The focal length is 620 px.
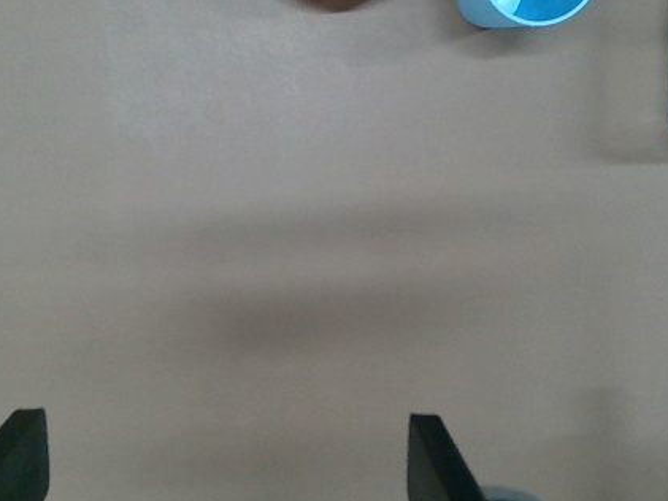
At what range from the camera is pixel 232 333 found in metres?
0.556

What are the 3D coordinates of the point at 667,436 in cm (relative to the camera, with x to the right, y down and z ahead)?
(30.6, 17.1, 61.1)

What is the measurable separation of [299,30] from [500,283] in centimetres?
28.3

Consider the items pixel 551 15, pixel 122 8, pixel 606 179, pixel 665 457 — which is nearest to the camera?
pixel 551 15

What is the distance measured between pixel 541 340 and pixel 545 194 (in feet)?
0.436

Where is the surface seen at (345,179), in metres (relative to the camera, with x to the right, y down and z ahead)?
(0.009, -0.062, 0.536)

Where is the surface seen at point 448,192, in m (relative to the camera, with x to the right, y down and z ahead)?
(0.099, -0.051, 0.545)

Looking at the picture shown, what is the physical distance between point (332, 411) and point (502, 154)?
27.7cm

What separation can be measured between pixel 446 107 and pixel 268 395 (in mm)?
303

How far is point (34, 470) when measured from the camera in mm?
140

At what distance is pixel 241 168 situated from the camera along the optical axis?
0.526m

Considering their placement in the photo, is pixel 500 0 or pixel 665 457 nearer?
pixel 500 0

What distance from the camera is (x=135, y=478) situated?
579 millimetres

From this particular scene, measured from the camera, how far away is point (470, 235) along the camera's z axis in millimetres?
555

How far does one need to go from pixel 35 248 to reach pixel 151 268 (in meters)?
0.105

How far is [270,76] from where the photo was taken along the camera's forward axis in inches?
20.14

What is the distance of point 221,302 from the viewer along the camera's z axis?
21.63 inches

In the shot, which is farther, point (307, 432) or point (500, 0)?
point (307, 432)

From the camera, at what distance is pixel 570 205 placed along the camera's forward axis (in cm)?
55.7

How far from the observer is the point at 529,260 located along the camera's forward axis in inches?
22.22

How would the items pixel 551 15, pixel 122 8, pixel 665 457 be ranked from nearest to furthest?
1. pixel 551 15
2. pixel 122 8
3. pixel 665 457

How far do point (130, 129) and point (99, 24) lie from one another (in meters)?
0.092

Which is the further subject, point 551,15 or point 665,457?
point 665,457
